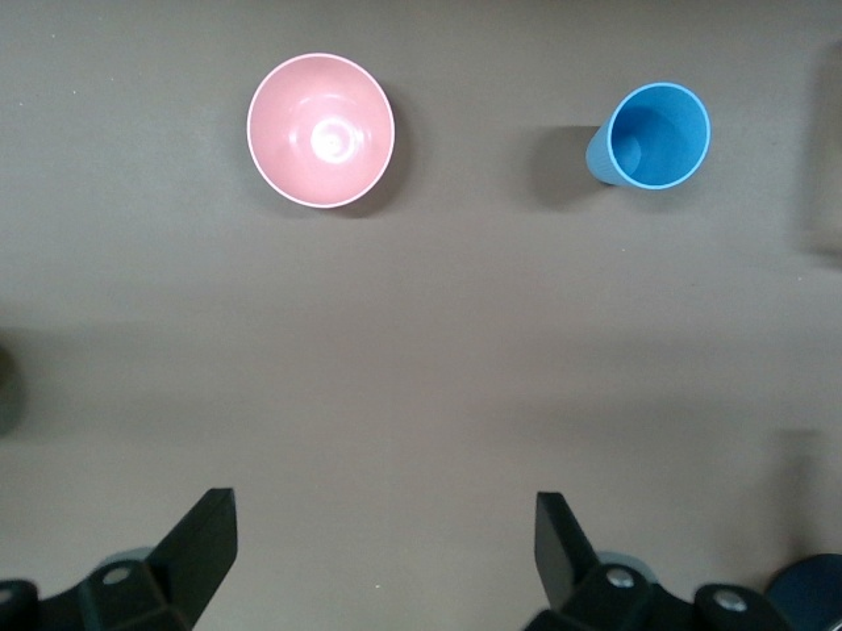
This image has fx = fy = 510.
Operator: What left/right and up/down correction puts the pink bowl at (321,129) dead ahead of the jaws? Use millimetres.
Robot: left by 89, up by 207
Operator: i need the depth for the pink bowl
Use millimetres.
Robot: 509
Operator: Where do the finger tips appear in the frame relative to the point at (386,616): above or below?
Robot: above
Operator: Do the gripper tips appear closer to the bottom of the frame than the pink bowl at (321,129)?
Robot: yes
